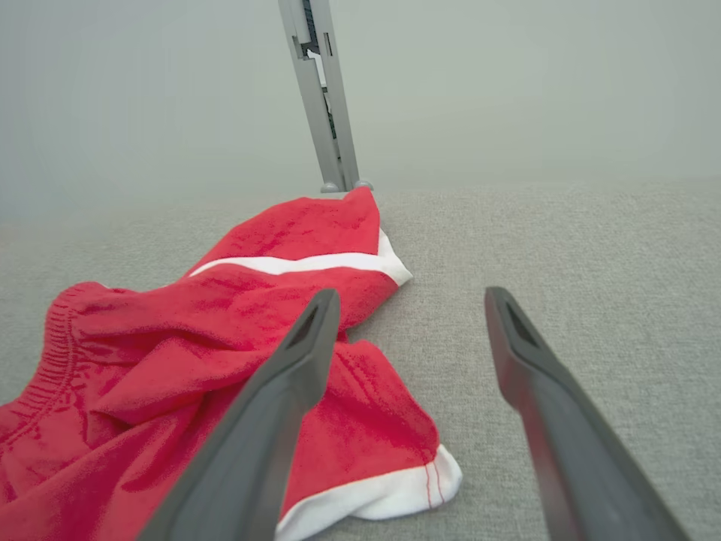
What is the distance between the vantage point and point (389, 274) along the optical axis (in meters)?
0.234

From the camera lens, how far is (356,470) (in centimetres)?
15.5

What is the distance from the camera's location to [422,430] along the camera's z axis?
156mm

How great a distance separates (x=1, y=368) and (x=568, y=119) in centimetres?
76.5

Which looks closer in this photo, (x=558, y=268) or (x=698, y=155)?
(x=558, y=268)

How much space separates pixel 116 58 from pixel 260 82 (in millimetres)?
269

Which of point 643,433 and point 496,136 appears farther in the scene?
point 496,136

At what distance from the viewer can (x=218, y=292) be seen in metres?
0.200

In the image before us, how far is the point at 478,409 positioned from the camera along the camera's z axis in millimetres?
176

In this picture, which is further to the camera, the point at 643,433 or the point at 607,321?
the point at 607,321

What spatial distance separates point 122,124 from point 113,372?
2.495 ft

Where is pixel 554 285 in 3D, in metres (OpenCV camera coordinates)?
(0.127, 0.010, 0.231)

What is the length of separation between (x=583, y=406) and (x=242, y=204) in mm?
409

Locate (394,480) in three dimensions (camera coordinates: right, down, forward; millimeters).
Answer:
(14, 86, 151)

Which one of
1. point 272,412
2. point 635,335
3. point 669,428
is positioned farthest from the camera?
point 635,335

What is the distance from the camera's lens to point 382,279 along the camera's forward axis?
227mm

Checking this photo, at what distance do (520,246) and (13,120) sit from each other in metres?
1.052

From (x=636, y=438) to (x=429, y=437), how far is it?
9.3 centimetres

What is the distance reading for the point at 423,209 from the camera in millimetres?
347

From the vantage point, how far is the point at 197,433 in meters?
0.182

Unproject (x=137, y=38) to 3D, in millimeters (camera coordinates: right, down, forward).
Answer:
(-387, -404, 672)

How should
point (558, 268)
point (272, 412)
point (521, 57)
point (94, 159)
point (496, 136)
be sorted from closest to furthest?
point (272, 412) → point (558, 268) → point (521, 57) → point (496, 136) → point (94, 159)

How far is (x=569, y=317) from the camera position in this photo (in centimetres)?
20.9
